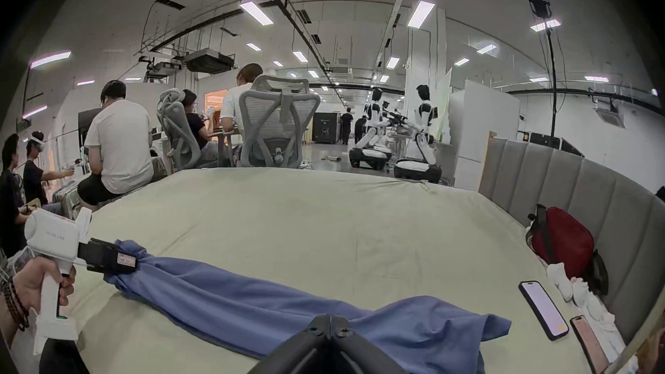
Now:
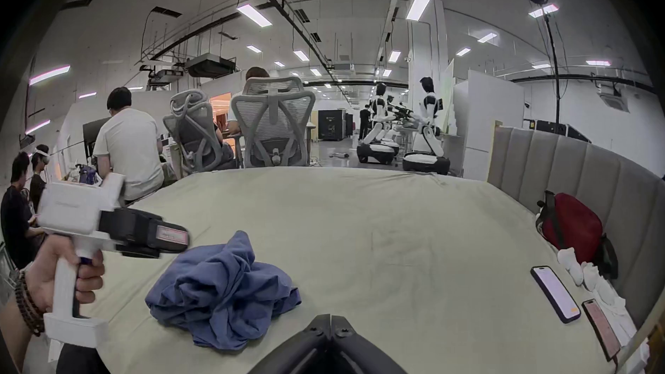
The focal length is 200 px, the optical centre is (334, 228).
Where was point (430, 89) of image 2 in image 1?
[426, 97]
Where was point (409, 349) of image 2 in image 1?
hidden
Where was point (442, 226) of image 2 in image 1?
[430, 236]
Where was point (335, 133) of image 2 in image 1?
[329, 135]
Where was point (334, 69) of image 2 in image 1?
[332, 72]
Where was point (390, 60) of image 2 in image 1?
[388, 65]
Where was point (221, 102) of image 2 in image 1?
[216, 98]
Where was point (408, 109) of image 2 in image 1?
[403, 116]
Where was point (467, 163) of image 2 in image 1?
[459, 172]
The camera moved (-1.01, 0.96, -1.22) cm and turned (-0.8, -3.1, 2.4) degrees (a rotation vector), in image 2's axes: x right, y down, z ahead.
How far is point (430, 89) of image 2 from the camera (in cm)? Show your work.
In image 1: (426, 97)
Lens distortion: too large to triangulate
Estimated depth ≈ 218.5 cm
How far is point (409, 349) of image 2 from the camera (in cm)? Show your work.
In image 1: hidden, so can't triangulate
Estimated depth ≈ 20.6 cm
